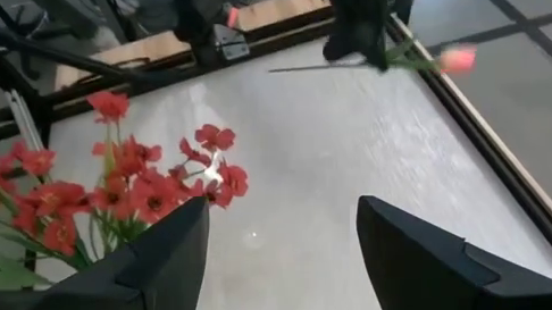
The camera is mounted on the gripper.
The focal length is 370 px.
### What's farther from the viewpoint: the spot at <26, 228> or the spot at <75, 159>?
spot at <75, 159>

### Estimate how far from the lens the spot at <339, 237> is. (in metres) Leave out the unit.
0.538

### Is it the spot at <532, 116> or the spot at <58, 150> that's closer to the camera?
spot at <58, 150>

### What's the camera depth reading for the spot at <545, 36> (metres)? Leave out the unit.
1.852

### Let me know the depth of the spot at <167, 115>. (in metres) Leave out the unit.
0.709

